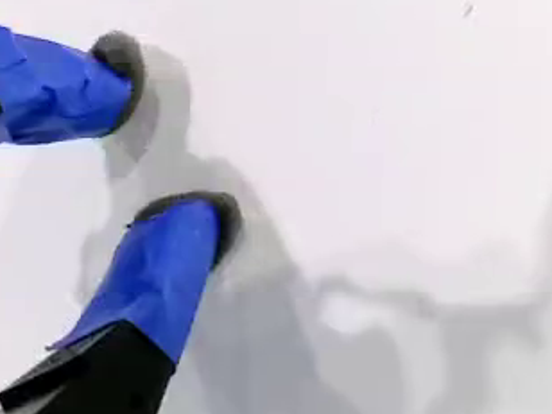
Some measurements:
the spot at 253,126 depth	14.5 cm
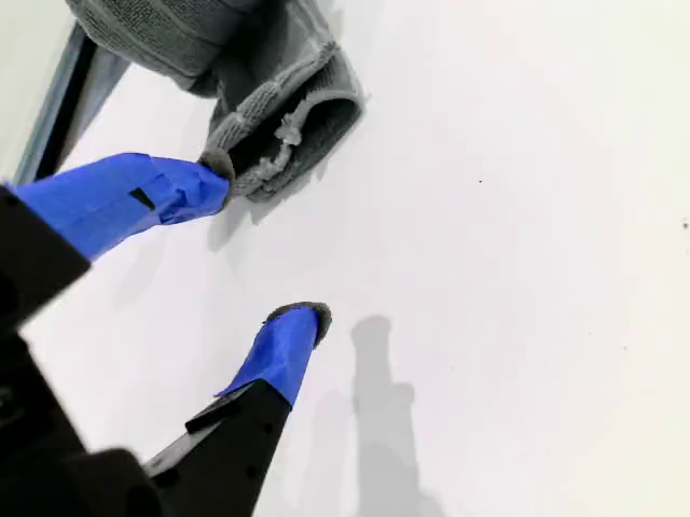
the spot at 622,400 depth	11.6 cm
